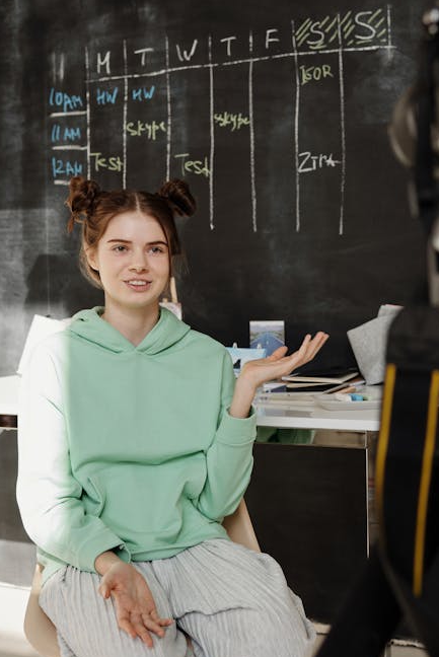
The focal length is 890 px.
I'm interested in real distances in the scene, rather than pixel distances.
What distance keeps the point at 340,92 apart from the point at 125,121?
74cm

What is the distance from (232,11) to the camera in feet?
8.81

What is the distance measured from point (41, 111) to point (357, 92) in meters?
1.14

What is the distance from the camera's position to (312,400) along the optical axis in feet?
6.70

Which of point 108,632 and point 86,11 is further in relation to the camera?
point 86,11

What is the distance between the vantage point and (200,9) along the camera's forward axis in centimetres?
274

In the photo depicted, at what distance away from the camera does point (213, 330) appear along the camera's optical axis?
2.75m

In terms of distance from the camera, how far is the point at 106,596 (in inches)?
54.6

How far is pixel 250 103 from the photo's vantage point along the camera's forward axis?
2.66m

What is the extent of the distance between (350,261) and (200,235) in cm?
50

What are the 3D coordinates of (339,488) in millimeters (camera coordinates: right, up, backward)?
(352, -469, -2592)

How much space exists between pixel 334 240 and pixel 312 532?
868mm

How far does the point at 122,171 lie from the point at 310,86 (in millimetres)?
699

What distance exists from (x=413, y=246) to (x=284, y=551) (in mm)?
989

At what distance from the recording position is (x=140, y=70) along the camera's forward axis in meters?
2.85

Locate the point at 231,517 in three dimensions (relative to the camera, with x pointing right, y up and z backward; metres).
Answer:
(0.02, -0.36, -1.71)

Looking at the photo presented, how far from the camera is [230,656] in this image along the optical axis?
4.58 feet

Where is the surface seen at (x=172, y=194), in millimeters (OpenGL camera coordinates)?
(-93, 270, -1784)

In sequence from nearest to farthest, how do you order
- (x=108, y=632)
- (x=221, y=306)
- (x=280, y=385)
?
1. (x=108, y=632)
2. (x=280, y=385)
3. (x=221, y=306)

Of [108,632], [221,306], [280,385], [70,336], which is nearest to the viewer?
[108,632]

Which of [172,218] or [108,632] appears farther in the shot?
[172,218]

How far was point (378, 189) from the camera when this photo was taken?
98.4 inches

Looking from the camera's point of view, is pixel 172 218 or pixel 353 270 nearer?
pixel 172 218
